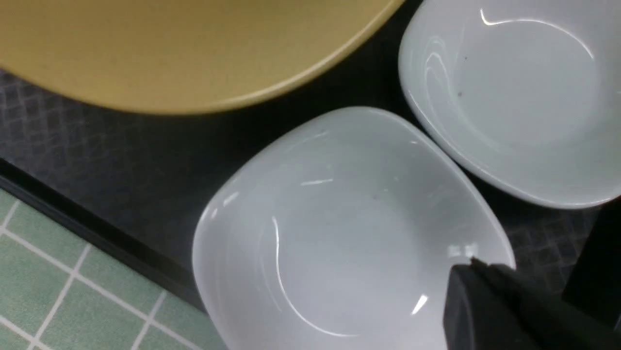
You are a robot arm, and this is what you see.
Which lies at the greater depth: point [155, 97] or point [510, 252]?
Point [510, 252] is further.

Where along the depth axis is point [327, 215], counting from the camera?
Somewhere near 21.8 cm.

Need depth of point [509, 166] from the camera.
20.4 cm from the camera.

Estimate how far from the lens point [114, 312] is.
Roughly 22.5 cm from the viewpoint.

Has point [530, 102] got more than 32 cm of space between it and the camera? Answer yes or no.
No

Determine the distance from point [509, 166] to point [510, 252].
Close to 4.0 cm.

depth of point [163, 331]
It's roughly 22.2 cm from the lens.

